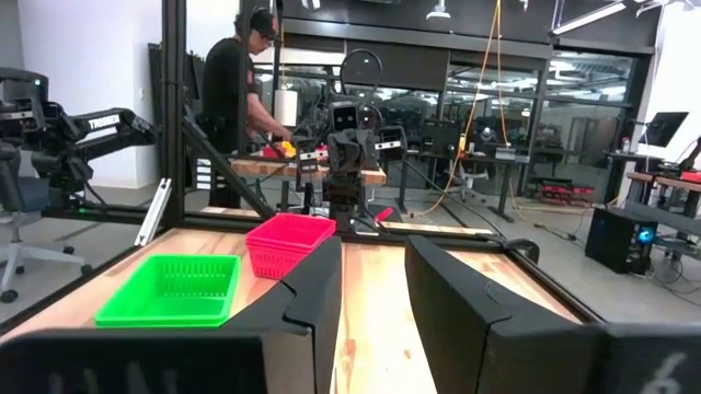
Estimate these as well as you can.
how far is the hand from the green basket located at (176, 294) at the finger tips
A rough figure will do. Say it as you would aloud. Forty-four centimetres
